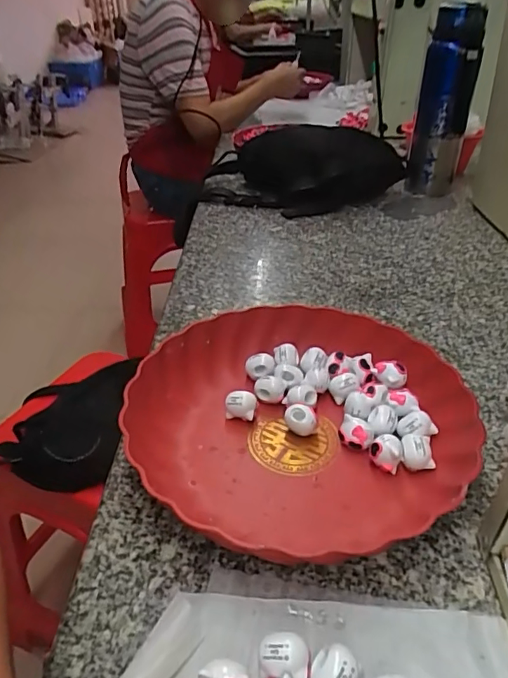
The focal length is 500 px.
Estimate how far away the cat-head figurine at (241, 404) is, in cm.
39.7
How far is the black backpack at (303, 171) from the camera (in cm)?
84.6
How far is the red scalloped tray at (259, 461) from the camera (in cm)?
38.4
